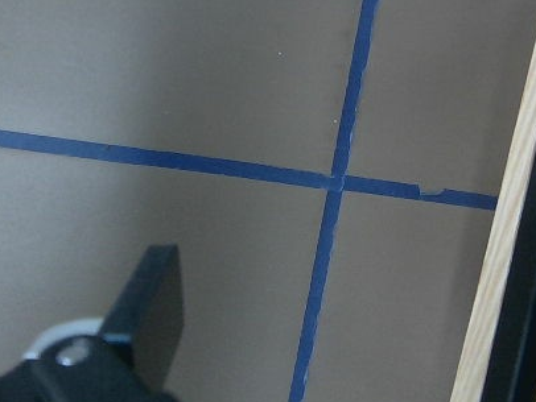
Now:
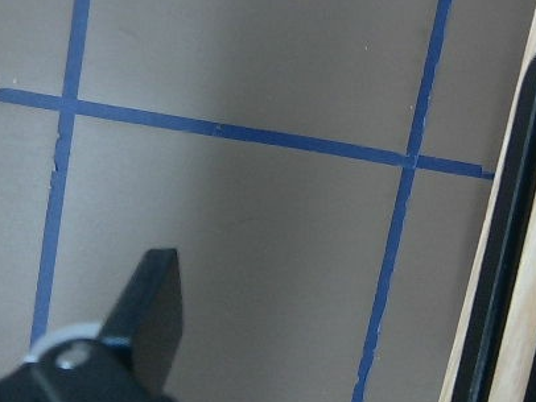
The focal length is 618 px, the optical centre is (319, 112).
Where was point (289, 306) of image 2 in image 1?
[200, 354]
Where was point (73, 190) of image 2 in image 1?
out of view
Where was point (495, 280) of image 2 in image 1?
moved
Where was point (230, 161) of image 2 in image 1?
[123, 189]
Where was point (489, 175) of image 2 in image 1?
[430, 197]
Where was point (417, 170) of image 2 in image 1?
[345, 193]
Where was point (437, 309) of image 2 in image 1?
[372, 349]
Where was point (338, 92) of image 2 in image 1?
[249, 106]
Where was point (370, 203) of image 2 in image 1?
[291, 233]
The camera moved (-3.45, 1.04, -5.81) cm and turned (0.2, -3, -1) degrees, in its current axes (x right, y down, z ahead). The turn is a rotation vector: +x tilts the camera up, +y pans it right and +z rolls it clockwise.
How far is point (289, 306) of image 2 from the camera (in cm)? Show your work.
Same point in image 1: (200, 354)
Lens distortion: small
With the camera's turn undone = (200, 354) rotated by (-0.2, 3, 1) degrees = (229, 353)
Disparity in x = 229 - 289 = -60 px
Pixels from centre = 229 - 319 = -90 px
Depth = (focal length * move right - pixels from centre * move ahead) / disparity = (618 * (-3.45) - (-90) * (-5.81)) / (-60) = (-2132.1 - 522.9) / (-60) = -2655 / (-60) = 44.2 cm
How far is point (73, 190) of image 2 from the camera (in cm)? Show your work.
Same point in image 1: out of view, so can't triangulate
Depth by eye: about 40.9 cm
